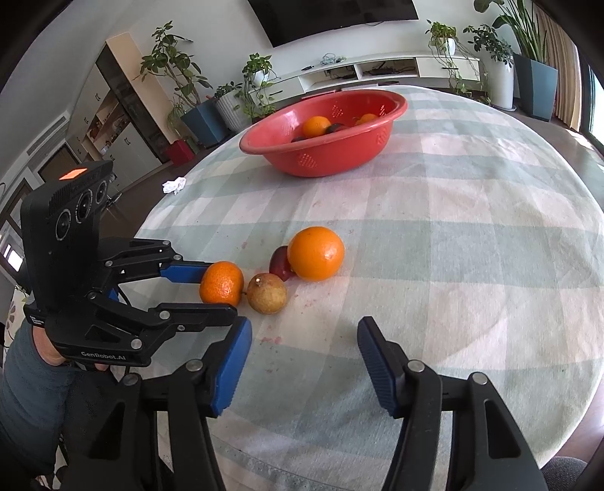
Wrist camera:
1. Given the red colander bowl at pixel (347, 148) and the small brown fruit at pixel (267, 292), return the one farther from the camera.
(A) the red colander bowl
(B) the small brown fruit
(A) the red colander bowl
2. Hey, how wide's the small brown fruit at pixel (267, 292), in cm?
2.5cm
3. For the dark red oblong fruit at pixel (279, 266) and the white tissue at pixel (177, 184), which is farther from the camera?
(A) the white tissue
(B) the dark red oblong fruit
(A) the white tissue
